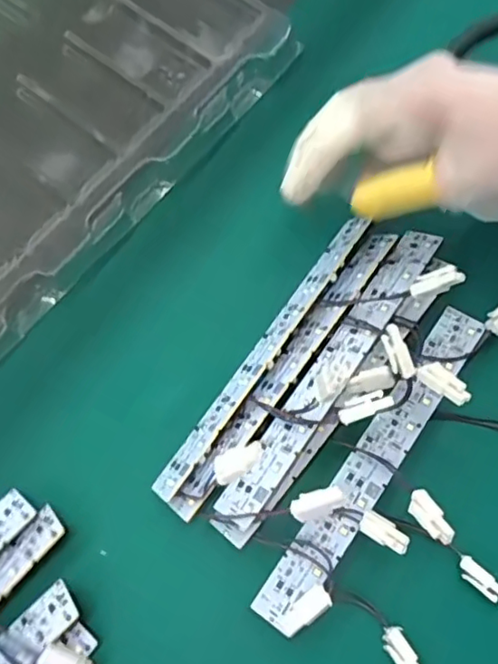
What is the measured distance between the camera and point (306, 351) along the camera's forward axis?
32.3 centimetres

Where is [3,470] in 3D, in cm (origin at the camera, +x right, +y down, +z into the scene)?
(-13.6, 7.7, 33.3)

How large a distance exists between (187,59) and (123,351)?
0.651ft

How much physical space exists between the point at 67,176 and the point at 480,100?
0.790 feet

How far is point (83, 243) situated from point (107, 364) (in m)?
0.075

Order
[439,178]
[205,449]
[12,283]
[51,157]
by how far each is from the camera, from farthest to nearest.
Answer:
[51,157] → [12,283] → [205,449] → [439,178]

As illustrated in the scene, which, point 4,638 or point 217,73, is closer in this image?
point 4,638

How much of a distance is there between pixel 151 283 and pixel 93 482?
12.5 cm

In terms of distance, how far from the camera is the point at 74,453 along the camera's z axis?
13.70 inches

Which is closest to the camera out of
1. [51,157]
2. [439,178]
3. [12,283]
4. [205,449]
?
[439,178]

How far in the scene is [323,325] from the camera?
328 mm

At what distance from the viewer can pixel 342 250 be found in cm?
34.3

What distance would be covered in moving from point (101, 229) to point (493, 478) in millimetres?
267

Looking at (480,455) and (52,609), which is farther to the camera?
(480,455)

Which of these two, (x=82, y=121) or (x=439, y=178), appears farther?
(x=82, y=121)

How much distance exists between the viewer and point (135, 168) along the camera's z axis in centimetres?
36.1

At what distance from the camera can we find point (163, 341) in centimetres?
37.8

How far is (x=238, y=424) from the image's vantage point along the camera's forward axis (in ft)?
1.041

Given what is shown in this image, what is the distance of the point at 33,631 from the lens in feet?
0.930

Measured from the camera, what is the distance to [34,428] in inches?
13.69

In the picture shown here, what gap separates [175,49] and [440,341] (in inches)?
10.26

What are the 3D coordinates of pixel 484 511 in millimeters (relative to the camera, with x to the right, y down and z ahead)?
(133, 101, 331)

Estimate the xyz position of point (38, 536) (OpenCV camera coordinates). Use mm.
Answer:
(-107, 104, 303)
